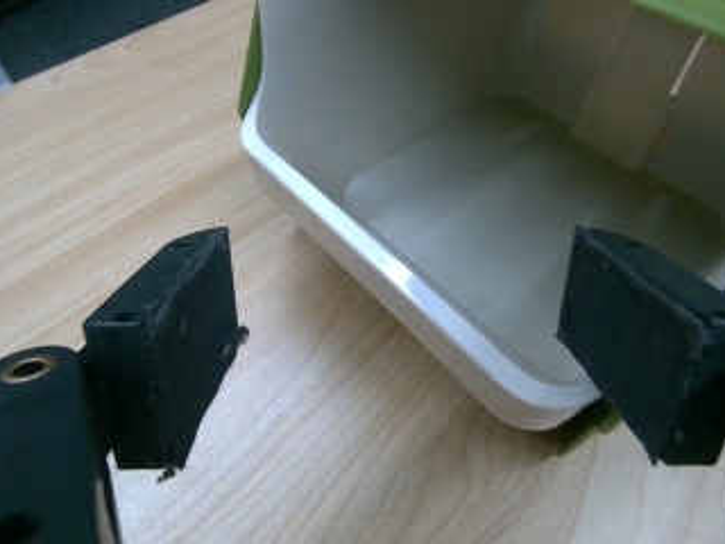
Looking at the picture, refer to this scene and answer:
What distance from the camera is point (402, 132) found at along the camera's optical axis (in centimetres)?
23.1

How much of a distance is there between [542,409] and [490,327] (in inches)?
3.15

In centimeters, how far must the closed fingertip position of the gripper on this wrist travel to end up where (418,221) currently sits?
10.6

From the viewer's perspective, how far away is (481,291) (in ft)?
0.637

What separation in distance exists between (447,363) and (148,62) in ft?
0.907

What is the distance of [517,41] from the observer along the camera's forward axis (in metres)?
0.239

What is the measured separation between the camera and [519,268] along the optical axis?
19.9cm

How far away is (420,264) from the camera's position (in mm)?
202

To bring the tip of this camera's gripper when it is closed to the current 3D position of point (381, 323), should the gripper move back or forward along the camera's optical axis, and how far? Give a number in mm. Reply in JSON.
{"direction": "forward", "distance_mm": 80}

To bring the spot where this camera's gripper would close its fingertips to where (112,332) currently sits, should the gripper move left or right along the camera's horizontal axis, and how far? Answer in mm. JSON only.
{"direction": "left", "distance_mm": 47}

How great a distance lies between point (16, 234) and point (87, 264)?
4.2cm

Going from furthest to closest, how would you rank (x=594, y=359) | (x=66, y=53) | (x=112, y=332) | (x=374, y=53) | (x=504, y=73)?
(x=66, y=53), (x=504, y=73), (x=374, y=53), (x=594, y=359), (x=112, y=332)

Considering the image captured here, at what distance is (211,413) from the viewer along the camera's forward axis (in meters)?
0.173

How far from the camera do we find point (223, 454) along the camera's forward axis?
6.49 inches

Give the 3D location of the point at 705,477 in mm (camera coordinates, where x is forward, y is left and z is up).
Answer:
(155, -110, -66)

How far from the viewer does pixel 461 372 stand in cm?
12.3

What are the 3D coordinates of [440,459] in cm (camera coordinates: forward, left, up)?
(16.1, -2.6, -6.2)

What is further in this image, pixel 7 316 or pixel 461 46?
pixel 461 46

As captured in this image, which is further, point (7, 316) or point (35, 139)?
point (35, 139)

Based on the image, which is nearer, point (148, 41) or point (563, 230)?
point (563, 230)

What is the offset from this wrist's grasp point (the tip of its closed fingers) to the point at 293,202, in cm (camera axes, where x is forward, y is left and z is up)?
(3.7, 3.2, 2.3)

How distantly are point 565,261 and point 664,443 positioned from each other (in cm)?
13.2

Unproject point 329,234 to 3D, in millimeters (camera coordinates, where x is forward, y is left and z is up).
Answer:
(140, 9, 11)

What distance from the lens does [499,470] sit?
0.158 m

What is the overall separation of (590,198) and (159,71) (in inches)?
9.92

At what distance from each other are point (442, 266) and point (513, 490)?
0.087 m

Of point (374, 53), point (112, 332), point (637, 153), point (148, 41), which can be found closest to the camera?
point (112, 332)
